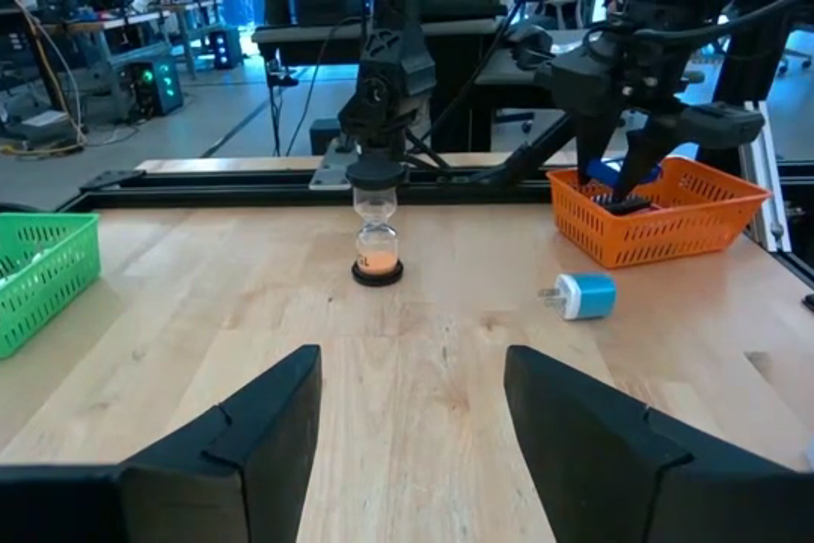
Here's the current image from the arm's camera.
Input: how much to nudge the hand left or right for the orange tray located at <609, 239>
Give it in centimetres. Positive means right.
Output: +18.8
Input: What is the forward (approach-axis) distance from the jaw tips to the orange tray located at <609, 239>? Give it in centimetres.
Output: 28.9
